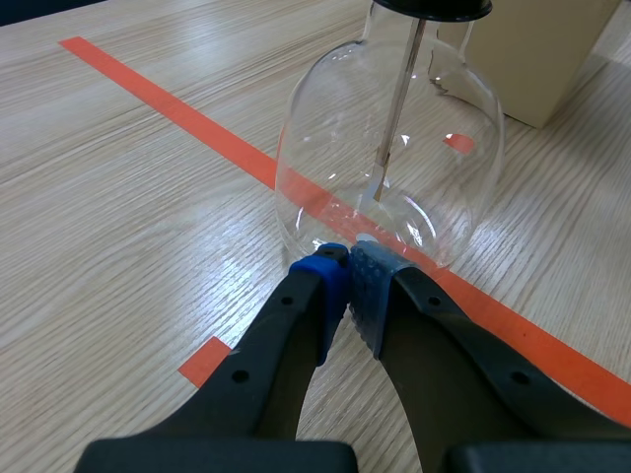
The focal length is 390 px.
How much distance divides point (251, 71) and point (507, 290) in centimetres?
25.5

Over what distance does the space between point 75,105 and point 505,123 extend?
313 mm

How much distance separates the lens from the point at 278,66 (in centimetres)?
32.5

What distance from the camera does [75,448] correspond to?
136 millimetres

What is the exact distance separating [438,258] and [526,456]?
16.1 centimetres

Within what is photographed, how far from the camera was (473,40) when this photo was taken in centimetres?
27.9

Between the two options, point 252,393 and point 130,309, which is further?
point 130,309

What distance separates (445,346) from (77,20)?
1.474ft

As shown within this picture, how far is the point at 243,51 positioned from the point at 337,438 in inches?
12.60

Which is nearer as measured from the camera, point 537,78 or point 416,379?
point 416,379

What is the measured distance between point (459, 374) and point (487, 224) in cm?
16.4

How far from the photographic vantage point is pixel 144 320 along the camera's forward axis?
0.170m

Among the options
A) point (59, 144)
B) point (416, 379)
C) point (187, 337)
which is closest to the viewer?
point (416, 379)

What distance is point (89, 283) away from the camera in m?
0.181

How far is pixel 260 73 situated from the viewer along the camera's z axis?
12.44 inches

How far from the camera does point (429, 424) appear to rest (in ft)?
0.290

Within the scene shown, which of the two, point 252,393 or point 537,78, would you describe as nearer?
point 252,393

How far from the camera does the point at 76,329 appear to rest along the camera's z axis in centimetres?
16.6

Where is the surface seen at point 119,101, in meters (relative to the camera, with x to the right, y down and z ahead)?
(-0.144, -0.104, 0.278)

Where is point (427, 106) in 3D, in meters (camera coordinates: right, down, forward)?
(0.039, -0.049, 0.137)

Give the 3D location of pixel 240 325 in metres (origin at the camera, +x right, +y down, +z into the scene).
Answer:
(-0.034, 0.036, 0.170)

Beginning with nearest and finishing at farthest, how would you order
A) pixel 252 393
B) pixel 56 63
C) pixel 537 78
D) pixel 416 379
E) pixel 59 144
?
pixel 252 393 < pixel 416 379 < pixel 59 144 < pixel 537 78 < pixel 56 63

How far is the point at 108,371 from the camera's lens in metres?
0.155
